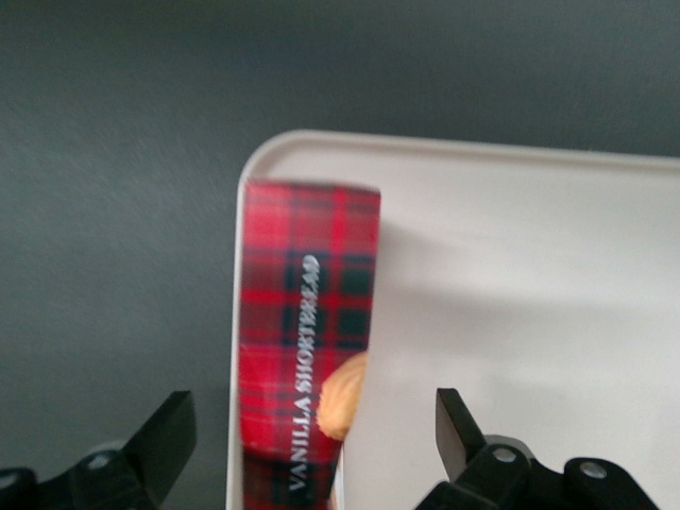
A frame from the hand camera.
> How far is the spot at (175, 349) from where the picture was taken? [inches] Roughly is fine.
9
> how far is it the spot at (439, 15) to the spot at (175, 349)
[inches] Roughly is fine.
9
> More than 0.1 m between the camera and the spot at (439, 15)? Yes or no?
yes
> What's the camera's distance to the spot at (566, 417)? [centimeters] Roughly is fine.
24
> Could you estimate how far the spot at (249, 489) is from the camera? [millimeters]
133
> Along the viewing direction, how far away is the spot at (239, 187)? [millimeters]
219
